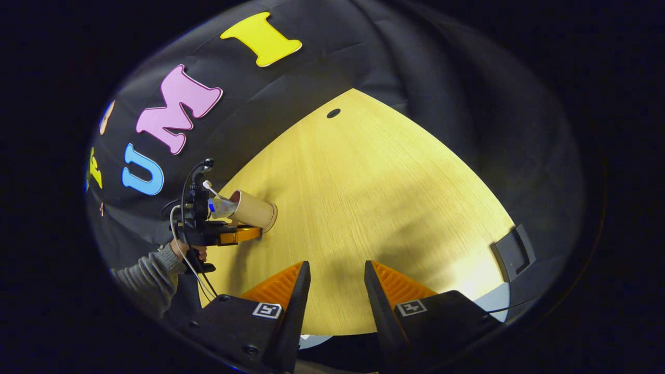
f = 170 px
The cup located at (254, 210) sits 35.2cm from the camera.
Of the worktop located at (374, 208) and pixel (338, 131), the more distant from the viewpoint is pixel (338, 131).
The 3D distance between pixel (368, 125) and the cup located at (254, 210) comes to 35.2cm.
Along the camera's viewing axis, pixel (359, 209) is 28.3cm out.
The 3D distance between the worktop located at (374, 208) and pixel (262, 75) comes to 56.6cm.
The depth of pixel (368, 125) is 37.6cm.
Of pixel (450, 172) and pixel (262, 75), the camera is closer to pixel (450, 172).
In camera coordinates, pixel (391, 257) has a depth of 21.3cm.
